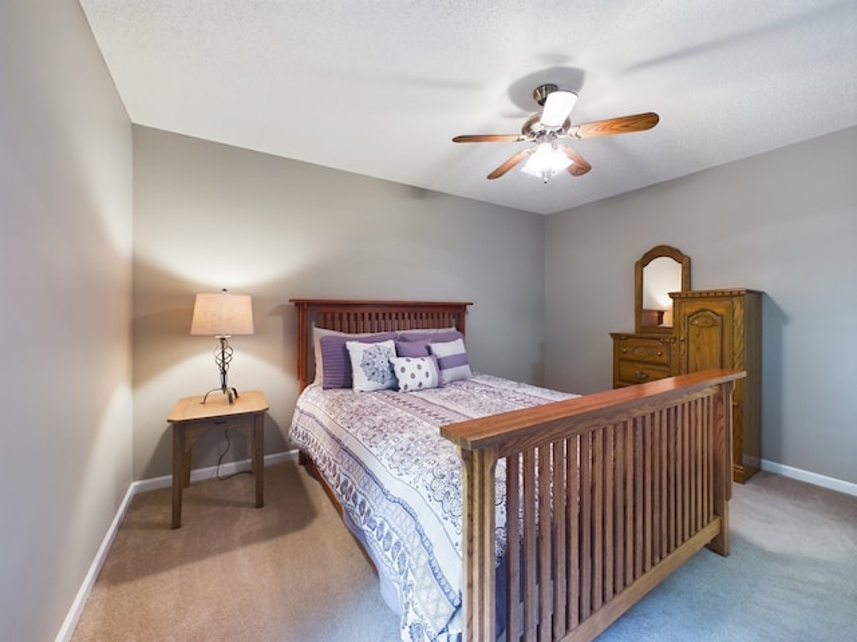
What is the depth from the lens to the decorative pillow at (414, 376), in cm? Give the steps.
Edge pixels: (393, 372), (438, 372)
Physical size parallel to the image plane ≈ 33.6 cm
Apparent size = 438 − 393 = 45 px
Focal length ≈ 370 px
Depth = focal length × physical size / apparent size = 370 × 33.6 / 45 = 276.3 cm
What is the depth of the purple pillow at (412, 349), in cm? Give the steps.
Edge pixels: (395, 349), (429, 349)
Physical size parallel to the image plane ≈ 26.5 cm
Apparent size = 429 − 395 = 34 px
Depth = focal length × physical size / apparent size = 370 × 26.5 / 34 = 288.4 cm
